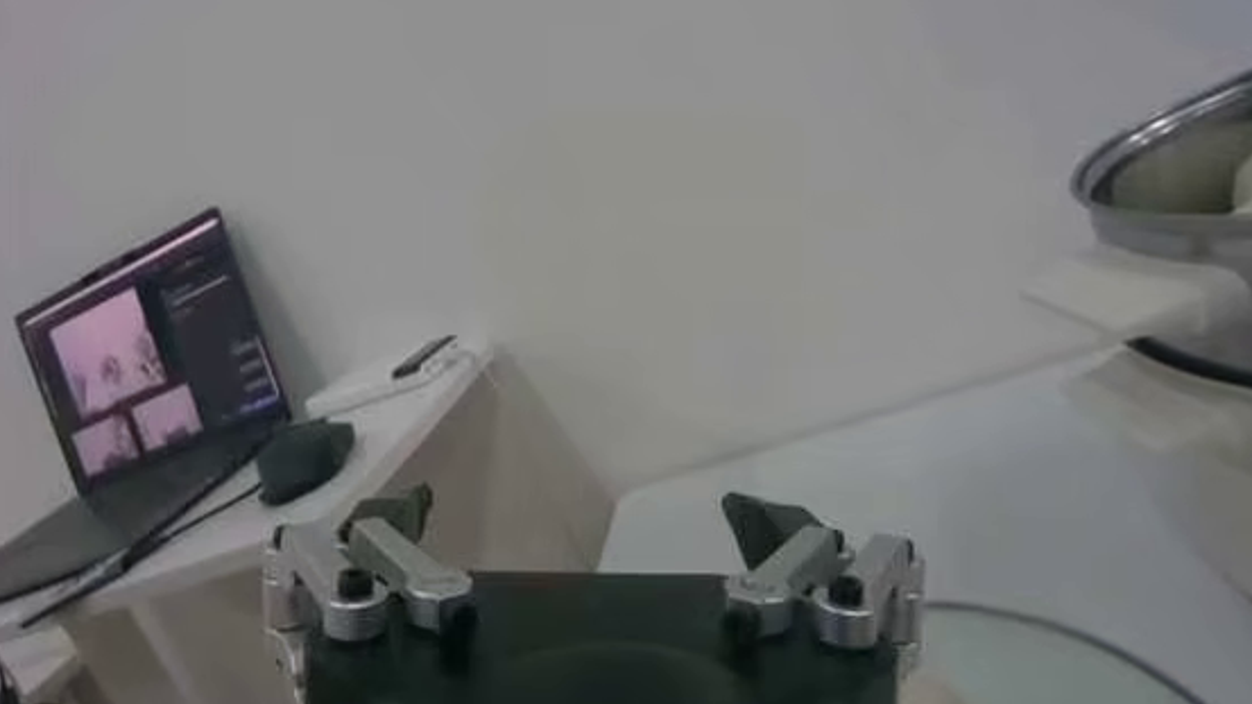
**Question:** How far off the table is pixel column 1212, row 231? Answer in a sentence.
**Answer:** It's 217 millimeters up.

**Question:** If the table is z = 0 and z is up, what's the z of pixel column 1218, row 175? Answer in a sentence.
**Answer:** Its height is 179 millimeters.

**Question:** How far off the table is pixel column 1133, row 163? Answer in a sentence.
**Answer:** Its height is 208 millimeters.

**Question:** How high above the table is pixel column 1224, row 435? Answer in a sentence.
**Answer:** It's 130 millimeters up.

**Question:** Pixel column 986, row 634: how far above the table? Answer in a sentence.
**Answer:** It's 0 millimeters up.

